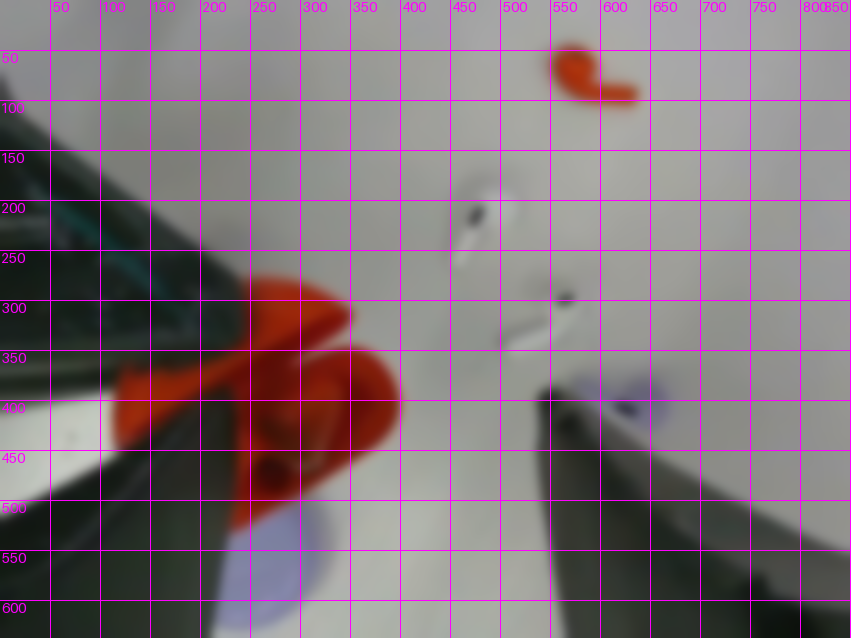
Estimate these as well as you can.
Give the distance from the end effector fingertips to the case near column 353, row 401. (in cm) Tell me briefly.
I estimate 1.2 cm.
